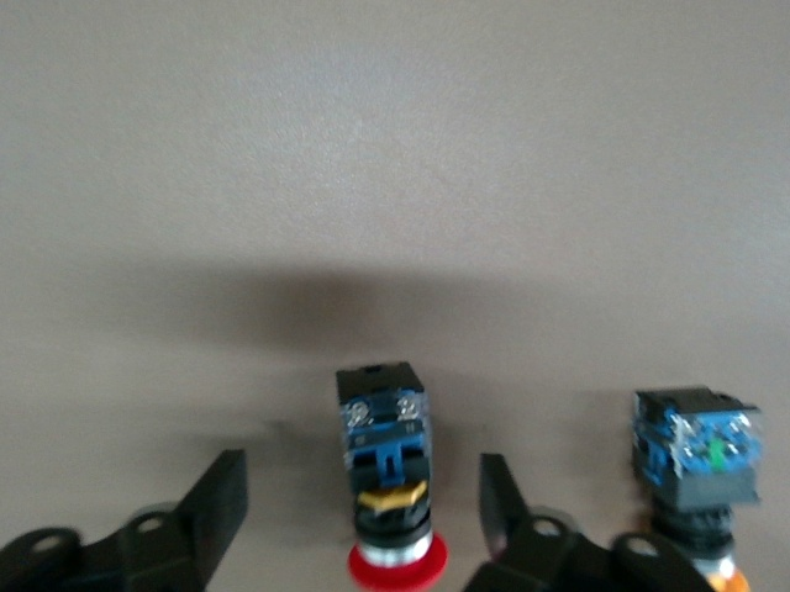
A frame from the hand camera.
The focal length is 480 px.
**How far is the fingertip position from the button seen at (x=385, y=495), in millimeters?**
Straight-line range from the fingertips to the button seen at (x=385, y=495): 10 millimeters.

